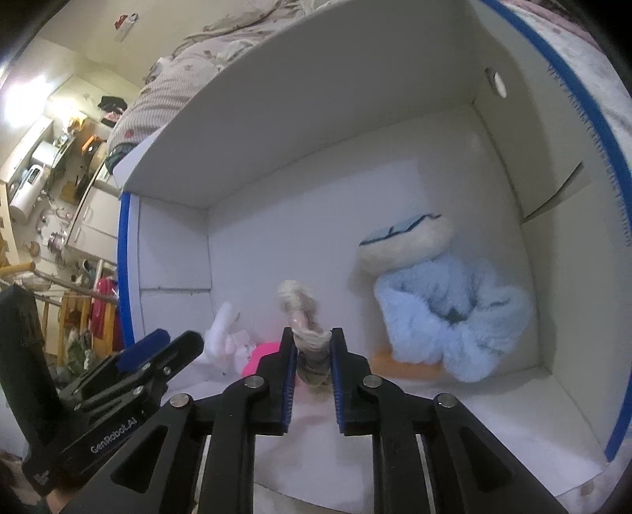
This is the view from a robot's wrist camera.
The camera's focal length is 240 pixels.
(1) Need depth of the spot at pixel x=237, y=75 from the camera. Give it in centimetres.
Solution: 10.7 centimetres
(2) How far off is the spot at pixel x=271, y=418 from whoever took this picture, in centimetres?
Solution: 6.4 centimetres
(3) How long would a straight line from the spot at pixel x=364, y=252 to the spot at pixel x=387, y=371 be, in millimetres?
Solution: 88 millimetres
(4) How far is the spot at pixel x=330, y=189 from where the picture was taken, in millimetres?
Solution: 199 millimetres
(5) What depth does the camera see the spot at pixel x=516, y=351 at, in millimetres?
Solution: 121 millimetres
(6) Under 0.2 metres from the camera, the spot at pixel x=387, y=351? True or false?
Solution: true
